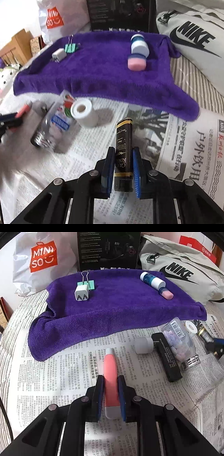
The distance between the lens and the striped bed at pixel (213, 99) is 16 centimeters.
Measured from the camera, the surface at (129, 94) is 16 centimeters away.
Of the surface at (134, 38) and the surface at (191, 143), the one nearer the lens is the surface at (191, 143).
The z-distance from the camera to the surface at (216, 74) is 15 centimeters.
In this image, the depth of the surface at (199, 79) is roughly 19 centimeters.
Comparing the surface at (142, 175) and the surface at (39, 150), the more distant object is the surface at (39, 150).
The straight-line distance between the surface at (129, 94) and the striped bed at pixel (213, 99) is 16 centimeters.
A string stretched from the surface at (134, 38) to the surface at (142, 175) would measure 27 centimeters.
